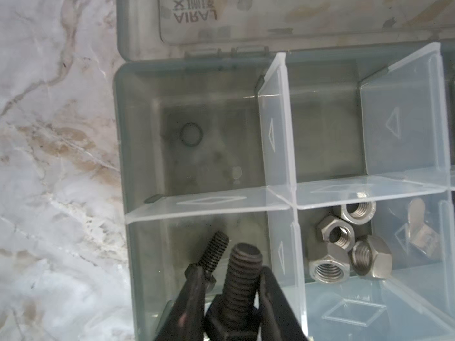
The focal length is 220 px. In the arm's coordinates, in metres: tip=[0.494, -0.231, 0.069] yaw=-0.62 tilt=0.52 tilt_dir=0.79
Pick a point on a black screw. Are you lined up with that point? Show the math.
Black screw: pixel (240, 286)
Spot straight below the gripper: (233, 277)
Offset right in the image ≈ 0.001 m
Offset up in the image ≈ 0.003 m
Image right, in the arm's axes = (cos(yaw), sin(yaw)) = (cos(-0.62), sin(-0.62)) = (0.814, -0.581)
Image up, in the arm's axes = (-sin(yaw), cos(yaw)) = (0.581, 0.814)
Move = offset right × image right + offset up × image up = 0.001 × (0.814, -0.581) + 0.003 × (0.581, 0.814) = (0.003, 0.002) m
New position = tip + move = (0.494, -0.231) + (0.003, 0.002) = (0.497, -0.229) m
Distance to move = √(0.003² + 0.002²) = 0.004 m
Lined up (within 0.02 m)? 0.004 < 0.02, so yes
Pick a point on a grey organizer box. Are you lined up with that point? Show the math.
Grey organizer box: pixel (260, 136)
Spot straight below the gripper: (233, 277)
Offset right in the image ≈ 0.023 m
Offset up in the image ≈ 0.064 m
Image right, in the arm's axes = (cos(yaw), sin(yaw)) = (cos(-0.62), sin(-0.62)) = (0.814, -0.581)
Image up, in the arm's axes = (-sin(yaw), cos(yaw)) = (0.581, 0.814)
Move = offset right × image right + offset up × image up = 0.023 × (0.814, -0.581) + 0.064 × (0.581, 0.814) = (0.056, 0.039) m
New position = tip + move = (0.494, -0.231) + (0.056, 0.039) = (0.550, -0.192) m
Distance to move = √(0.056² + 0.039²) = 0.068 m
Lined up (within 0.02 m)? 0.068 ≥ 0.02, so no
